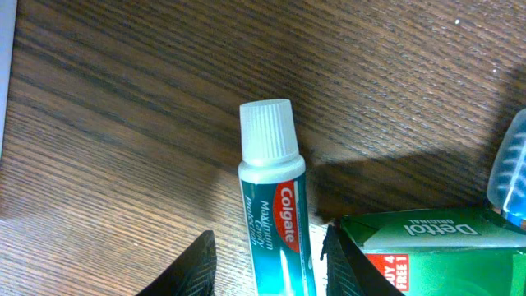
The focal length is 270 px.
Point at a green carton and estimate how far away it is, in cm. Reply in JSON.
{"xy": [427, 239], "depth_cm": 8.2}
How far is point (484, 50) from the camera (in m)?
0.091
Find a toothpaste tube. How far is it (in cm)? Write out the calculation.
Location: (273, 206)
Opposite edges: (243, 201), (306, 196)
Size in pixels = sqrt((306 - 243)^2 + (201 - 196)^2) = 63 px
Physical size ≈ 2.0 cm
Depth = focal length * physical size / size in pixels = 270 * 2.0 / 63 = 8.6 cm
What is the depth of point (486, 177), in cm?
10.0
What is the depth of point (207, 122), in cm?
9.8
